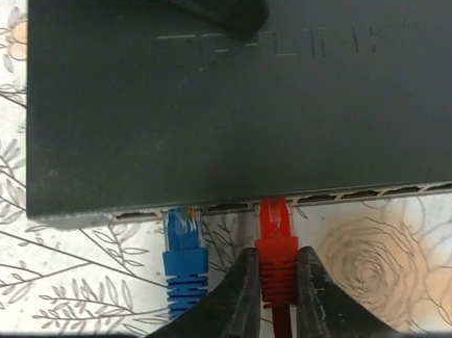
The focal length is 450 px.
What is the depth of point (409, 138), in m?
0.139
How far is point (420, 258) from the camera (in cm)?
15.9
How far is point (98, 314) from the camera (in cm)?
14.8
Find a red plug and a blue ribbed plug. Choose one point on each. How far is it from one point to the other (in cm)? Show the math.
Red plug: pixel (277, 243), depth ~ 13.5 cm
Blue ribbed plug: pixel (185, 256), depth ~ 13.5 cm
Offset across the image ~ 2.8 cm
Depth offset = 13.5 - 13.5 = 0.0 cm
Distance = sqrt(offset across the image**2 + depth offset**2) = sqrt(2.8**2 + 0.0**2) = 2.8 cm
